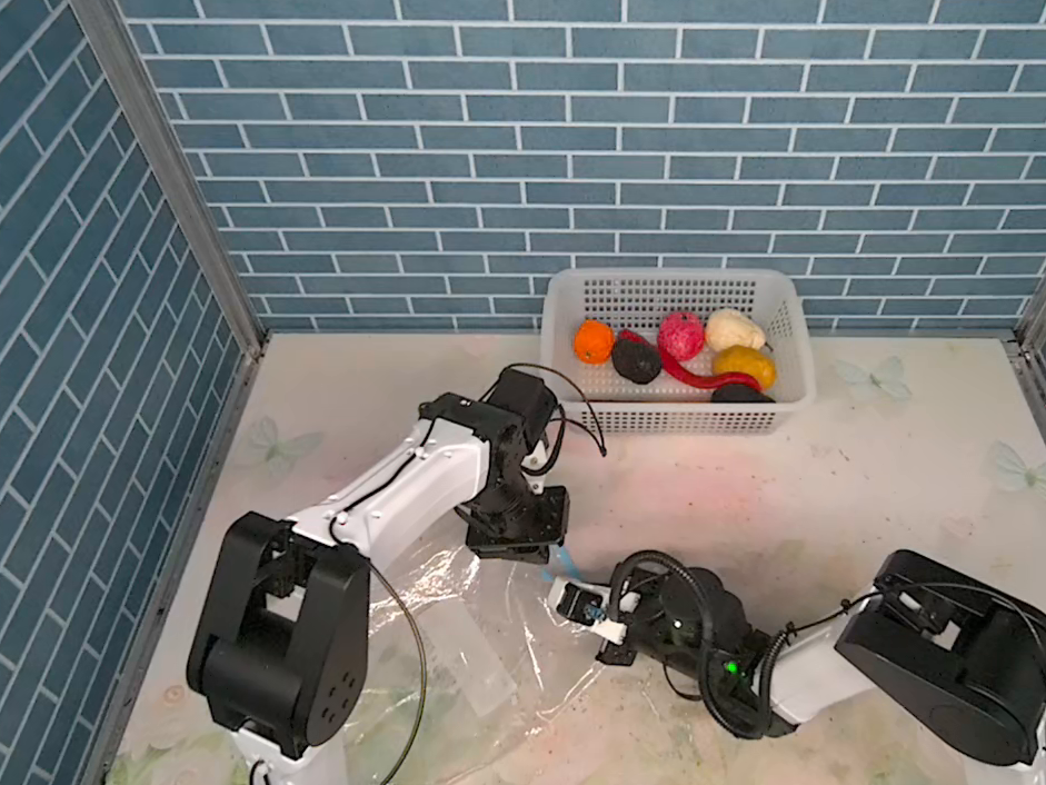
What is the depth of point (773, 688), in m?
0.689
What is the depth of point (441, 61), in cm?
94.0
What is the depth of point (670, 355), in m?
1.177
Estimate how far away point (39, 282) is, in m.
0.810
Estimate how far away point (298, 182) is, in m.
1.065
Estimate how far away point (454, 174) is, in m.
1.065
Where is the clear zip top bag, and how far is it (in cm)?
(477, 654), 91.0 cm
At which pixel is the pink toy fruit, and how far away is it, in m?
(681, 334), 1.158 m
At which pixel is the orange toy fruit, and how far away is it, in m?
(593, 341), 1.160 m
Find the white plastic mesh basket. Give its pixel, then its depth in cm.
(593, 397), 116.3 cm
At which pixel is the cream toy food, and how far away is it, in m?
(726, 328), 1.163 m
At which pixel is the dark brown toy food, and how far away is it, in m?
(637, 360), 1.136 m
